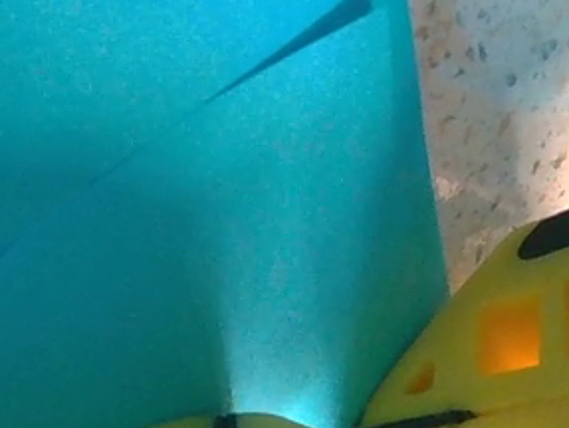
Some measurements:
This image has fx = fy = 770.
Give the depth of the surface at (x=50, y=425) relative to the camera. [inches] approx. 2.9 in
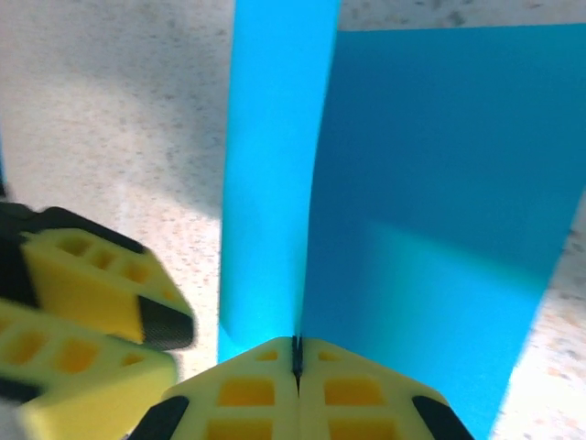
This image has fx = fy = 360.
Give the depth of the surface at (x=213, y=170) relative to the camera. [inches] approx. 7.5 in
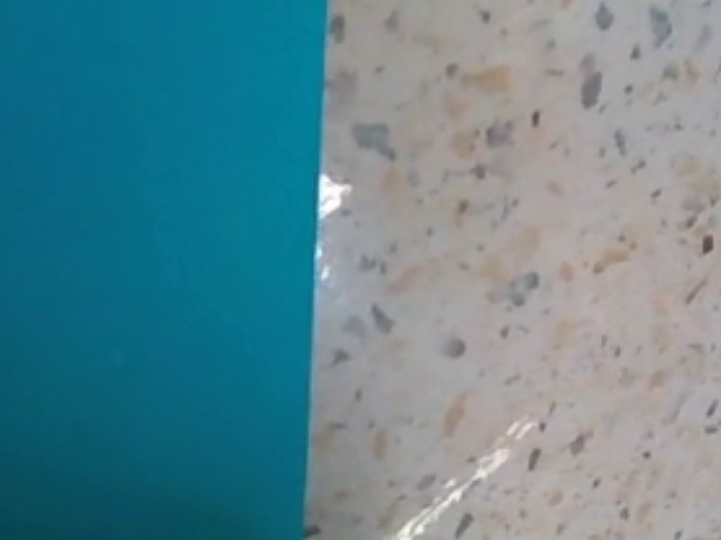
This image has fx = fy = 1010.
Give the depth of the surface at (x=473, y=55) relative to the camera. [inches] approx. 3.2 in
